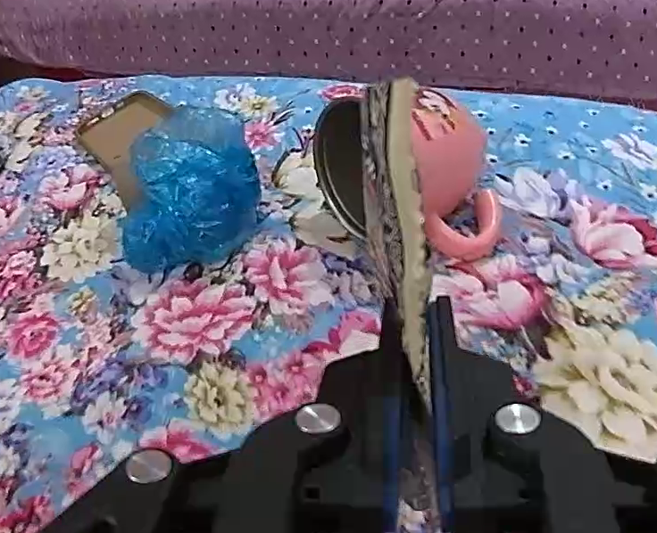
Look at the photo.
**Question:** What's the depth of point <219, 399> in this frame in cm? Answer in JSON.
**Answer:** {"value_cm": 22.5}

**Question:** How far back from the lens is point <12, 332> in cm? Answer in JSON.
**Answer:** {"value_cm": 26.7}

**Question:** the camera and the pink cup more than 17 cm apart? Answer in JSON.
**Answer:** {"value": true}

**Question:** Distance of the flowered cloth @ <636, 341> relative to point <120, 216> in cm? Answer in JSON.
**Answer:** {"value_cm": 30.5}

